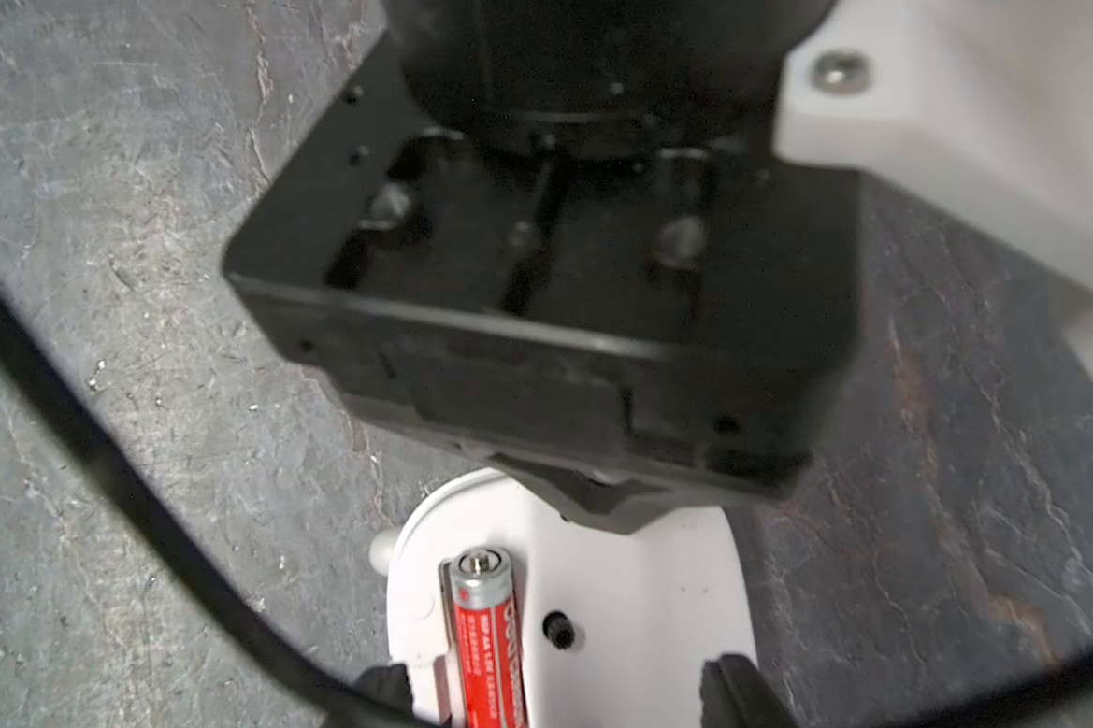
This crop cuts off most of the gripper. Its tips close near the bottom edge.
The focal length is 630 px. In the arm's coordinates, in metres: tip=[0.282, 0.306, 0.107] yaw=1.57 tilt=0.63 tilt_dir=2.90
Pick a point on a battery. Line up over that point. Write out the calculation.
Battery: at (485, 605)
Going straight down, the gripper lands at: (517, 615)
Error right in the image ≈ -0.008 m
Error up in the image ≈ 0.003 m
Image right, in the arm's axes = (cos(yaw), sin(yaw)) = (cos(1.57), sin(1.57)) = (0.001, 1.000)
Image up, in the arm's axes = (-sin(yaw), cos(yaw)) = (-1.000, 0.001)
Move = error right * image right + error up * image up = -0.008 * (0.001, 1.000) + 0.003 * (-1.000, 0.001) = (-0.003, -0.008) m
New position = tip + move = (0.282, 0.306) + (-0.003, -0.008) = (0.279, 0.298) m
Length of the move = sqrt((-0.003)^2 + (-0.008)^2) = 0.009 m
Lined up before moving (within 0.02 m)? 0.009 < 0.02, so yes
